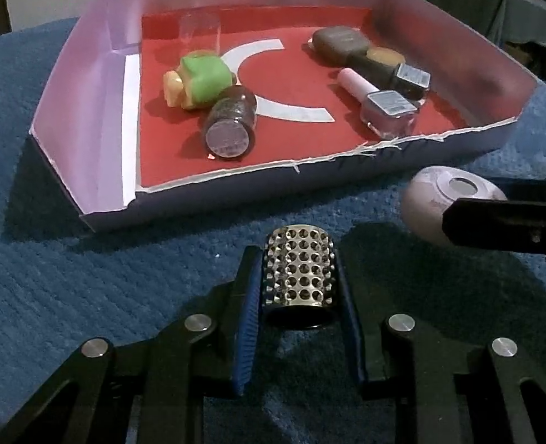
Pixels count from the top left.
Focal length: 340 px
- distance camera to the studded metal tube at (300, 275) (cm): 10.7
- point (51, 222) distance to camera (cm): 16.2
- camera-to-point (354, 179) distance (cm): 19.4
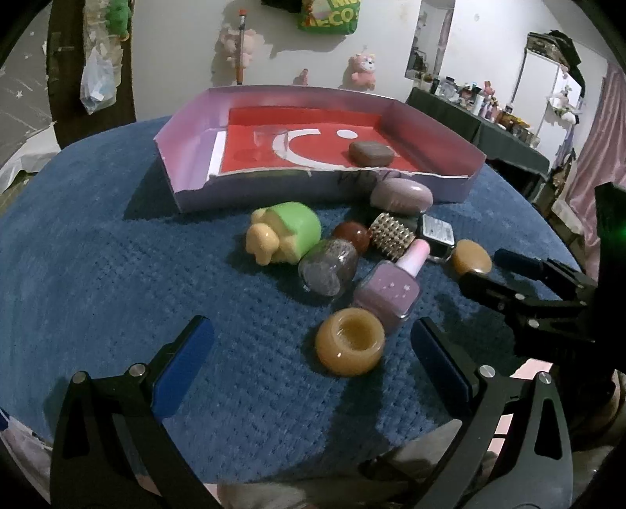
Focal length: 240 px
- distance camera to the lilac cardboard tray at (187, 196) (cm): 15.8
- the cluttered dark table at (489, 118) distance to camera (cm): 122.7
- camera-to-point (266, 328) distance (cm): 12.6
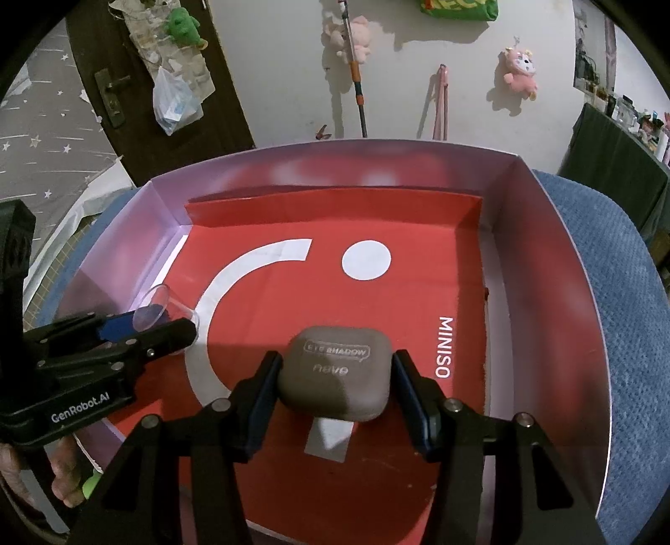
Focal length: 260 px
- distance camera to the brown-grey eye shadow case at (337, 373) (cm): 10.2
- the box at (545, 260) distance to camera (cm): 9.2
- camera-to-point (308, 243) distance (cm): 18.6
